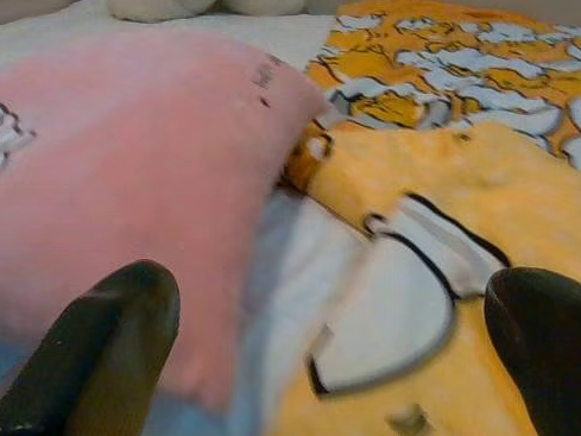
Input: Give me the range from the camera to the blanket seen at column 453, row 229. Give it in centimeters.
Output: 32.5 cm or so.
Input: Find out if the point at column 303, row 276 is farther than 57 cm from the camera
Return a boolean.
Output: false
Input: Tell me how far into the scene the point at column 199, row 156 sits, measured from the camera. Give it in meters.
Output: I'd estimate 0.309 m.
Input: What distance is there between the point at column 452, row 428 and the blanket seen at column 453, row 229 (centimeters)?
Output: My estimate is 13.2 cm.
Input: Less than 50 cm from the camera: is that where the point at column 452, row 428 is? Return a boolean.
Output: true
